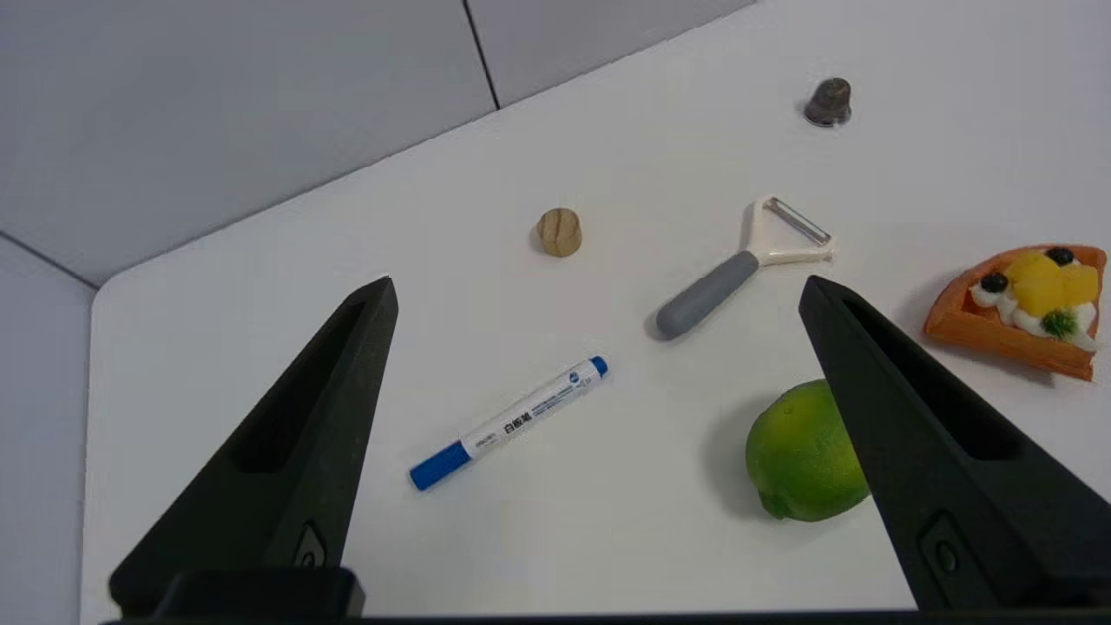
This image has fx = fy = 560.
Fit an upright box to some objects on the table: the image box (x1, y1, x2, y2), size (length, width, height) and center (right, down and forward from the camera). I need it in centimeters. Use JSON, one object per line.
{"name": "toy waffle cake", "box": [924, 245, 1107, 381], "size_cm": [8.4, 8.1, 5.7], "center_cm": [27.7, -1.0, 33.0]}
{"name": "gray vegetable peeler", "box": [656, 195, 834, 340], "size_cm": [14.7, 5.5, 2.3], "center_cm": [12.5, -3.4, 39.2]}
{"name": "small wooden cylinder", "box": [536, 207, 582, 257], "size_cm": [3.2, 3.1, 2.1], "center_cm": [0.4, -5.9, 43.1]}

